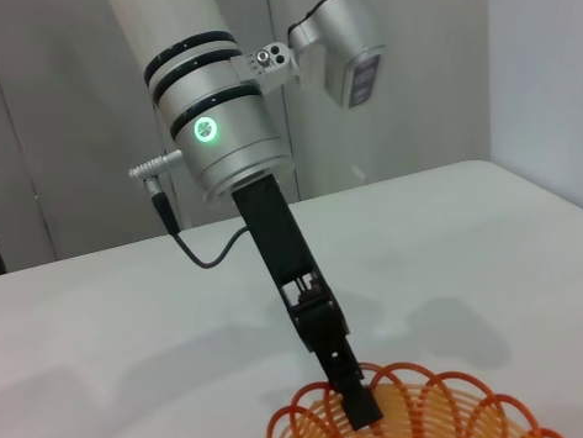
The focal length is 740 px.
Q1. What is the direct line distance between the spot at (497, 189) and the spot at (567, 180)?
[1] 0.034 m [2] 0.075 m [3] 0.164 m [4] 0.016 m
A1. 2

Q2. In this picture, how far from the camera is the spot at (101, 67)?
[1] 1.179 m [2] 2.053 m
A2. 2

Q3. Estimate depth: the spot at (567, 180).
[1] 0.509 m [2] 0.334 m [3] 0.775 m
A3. 3

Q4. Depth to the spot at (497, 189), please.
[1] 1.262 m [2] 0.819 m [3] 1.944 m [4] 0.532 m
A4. 2

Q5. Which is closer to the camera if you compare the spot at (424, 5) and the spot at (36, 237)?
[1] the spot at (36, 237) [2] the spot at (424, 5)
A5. 2

